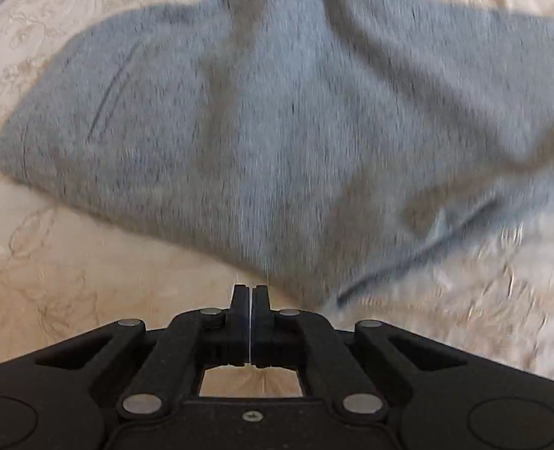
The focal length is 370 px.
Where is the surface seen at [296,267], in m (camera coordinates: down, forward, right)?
(0.024, 0.209, 0.011)

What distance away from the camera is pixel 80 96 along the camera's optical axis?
0.803ft

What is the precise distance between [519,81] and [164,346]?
0.969 ft

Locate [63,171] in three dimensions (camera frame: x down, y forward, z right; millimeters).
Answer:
(-37, 234, -152)

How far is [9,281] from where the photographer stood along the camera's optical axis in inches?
9.15

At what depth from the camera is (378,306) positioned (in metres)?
0.197

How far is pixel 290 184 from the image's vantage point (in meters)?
0.229

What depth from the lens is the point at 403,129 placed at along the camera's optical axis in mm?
231

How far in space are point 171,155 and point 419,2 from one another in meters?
0.242

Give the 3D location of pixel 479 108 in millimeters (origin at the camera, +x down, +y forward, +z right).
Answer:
(-79, 223, 142)

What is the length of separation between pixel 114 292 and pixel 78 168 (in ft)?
0.297

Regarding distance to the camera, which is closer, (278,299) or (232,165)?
(278,299)

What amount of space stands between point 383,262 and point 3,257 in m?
0.284

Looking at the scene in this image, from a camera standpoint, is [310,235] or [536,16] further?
[536,16]

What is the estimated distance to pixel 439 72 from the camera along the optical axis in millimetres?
238

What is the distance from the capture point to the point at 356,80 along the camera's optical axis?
0.812 feet

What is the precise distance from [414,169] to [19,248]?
0.965 ft

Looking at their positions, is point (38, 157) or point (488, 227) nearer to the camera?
point (488, 227)

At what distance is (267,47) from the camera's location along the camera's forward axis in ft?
0.806

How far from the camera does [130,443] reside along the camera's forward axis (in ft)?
0.162

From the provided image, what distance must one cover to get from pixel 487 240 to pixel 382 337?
0.148 metres
